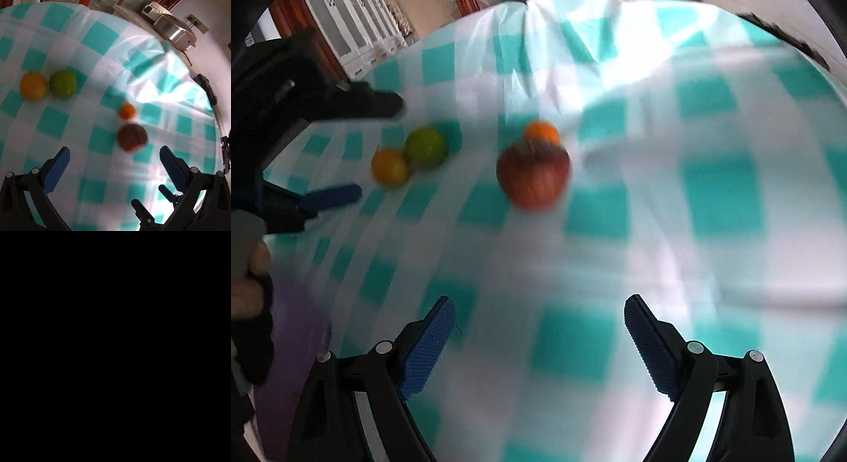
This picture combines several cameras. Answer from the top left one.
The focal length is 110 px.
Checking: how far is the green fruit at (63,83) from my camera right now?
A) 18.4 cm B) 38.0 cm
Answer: A) 18.4 cm
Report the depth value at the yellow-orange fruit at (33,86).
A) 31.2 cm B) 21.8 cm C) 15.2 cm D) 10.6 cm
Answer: C) 15.2 cm
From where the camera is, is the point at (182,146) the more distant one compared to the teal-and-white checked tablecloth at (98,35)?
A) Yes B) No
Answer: A) Yes
